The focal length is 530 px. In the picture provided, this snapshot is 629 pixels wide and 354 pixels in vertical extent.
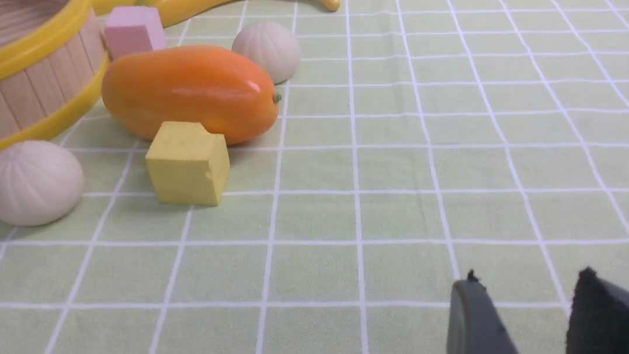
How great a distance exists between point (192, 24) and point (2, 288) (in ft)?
0.943

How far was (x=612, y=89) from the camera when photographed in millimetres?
371

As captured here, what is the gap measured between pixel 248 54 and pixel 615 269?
0.262m

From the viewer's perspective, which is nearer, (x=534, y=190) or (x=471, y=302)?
(x=471, y=302)

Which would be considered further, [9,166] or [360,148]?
[360,148]

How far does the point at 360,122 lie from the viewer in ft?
1.173

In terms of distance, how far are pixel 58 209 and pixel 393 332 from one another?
192 mm

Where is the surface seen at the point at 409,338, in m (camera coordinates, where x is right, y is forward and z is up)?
(0.043, 0.236, -0.073)

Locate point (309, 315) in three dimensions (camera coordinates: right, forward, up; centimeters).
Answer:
(-0.2, 24.8, -6.5)

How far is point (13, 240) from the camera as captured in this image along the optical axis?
293mm

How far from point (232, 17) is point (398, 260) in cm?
30.7

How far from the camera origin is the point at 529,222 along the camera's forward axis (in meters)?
0.284

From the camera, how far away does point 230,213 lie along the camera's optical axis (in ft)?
0.983

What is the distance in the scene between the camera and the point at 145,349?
23.9 centimetres

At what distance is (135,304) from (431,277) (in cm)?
14.5

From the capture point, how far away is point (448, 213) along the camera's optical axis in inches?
11.47

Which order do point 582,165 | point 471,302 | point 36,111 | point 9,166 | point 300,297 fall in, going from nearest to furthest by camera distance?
point 471,302
point 300,297
point 9,166
point 582,165
point 36,111

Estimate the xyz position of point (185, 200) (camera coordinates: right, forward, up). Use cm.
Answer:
(-7.4, 30.3, -1.4)

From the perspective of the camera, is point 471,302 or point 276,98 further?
point 276,98

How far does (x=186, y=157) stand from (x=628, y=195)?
24.4 centimetres

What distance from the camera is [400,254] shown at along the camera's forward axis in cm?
27.2

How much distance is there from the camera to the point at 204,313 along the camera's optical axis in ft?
0.827

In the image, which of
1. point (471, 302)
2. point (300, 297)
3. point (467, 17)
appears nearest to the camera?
point (471, 302)
